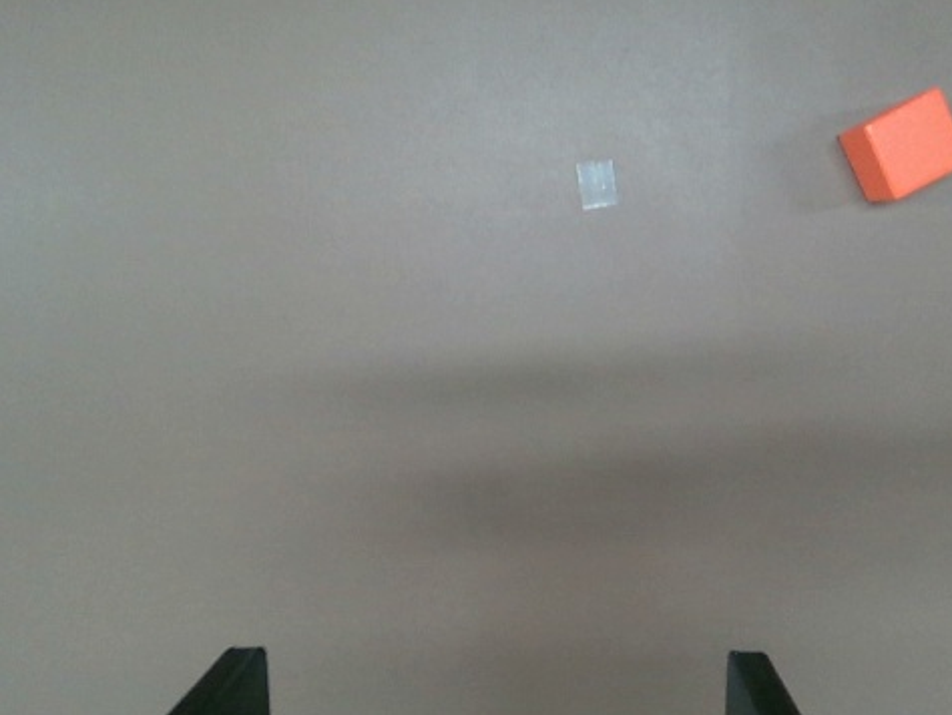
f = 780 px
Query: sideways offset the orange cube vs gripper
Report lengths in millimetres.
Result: right 223 mm
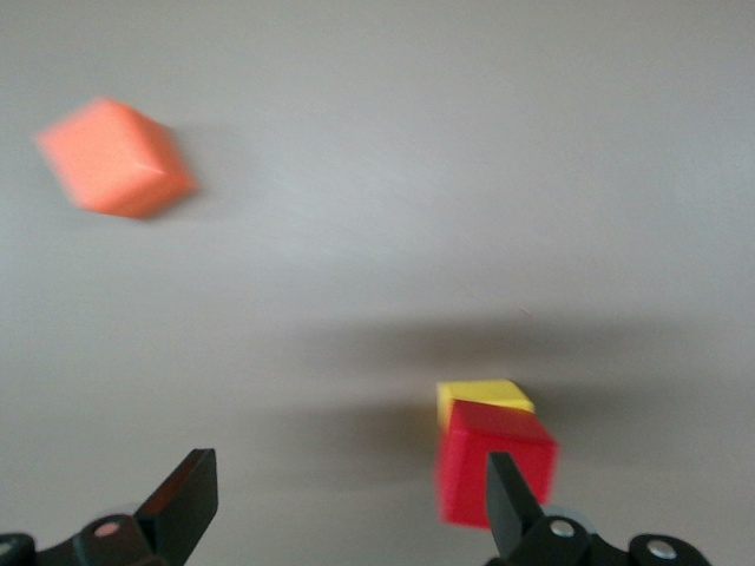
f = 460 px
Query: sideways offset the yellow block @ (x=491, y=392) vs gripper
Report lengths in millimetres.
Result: right 81 mm
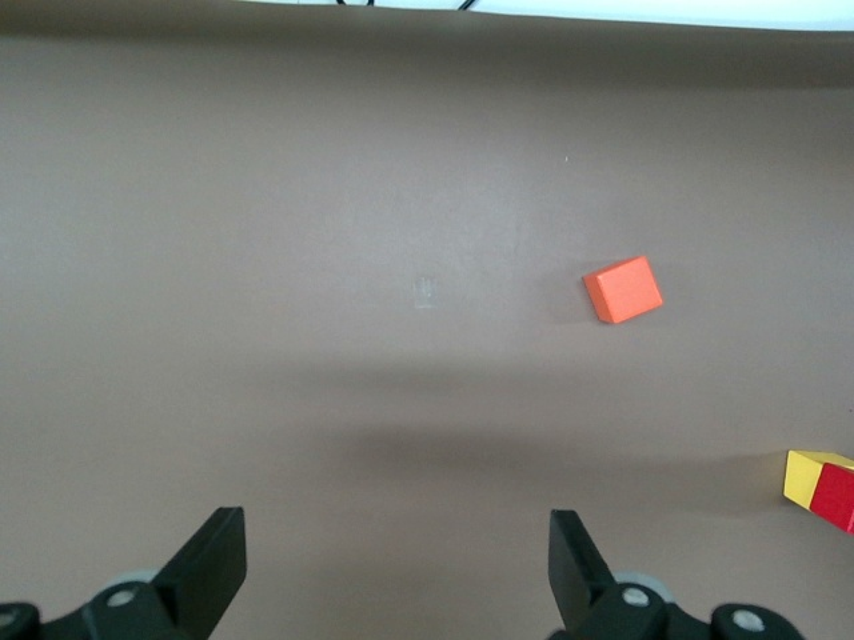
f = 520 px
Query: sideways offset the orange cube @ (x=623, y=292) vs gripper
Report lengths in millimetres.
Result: right 190 mm
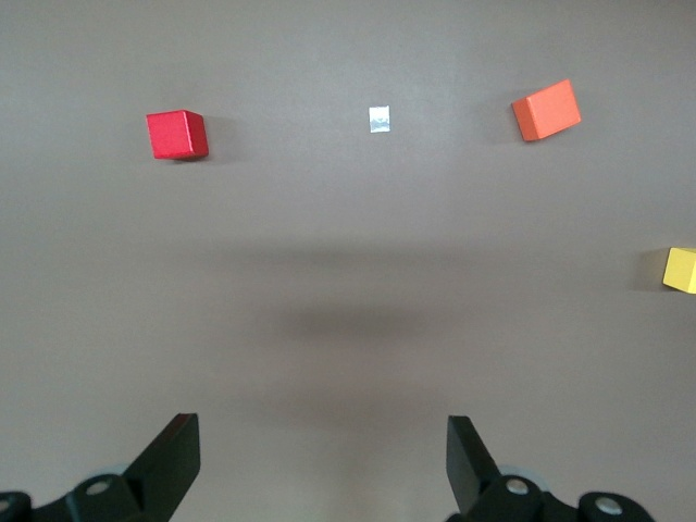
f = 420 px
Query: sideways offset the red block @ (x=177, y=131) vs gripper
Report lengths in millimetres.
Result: left 190 mm
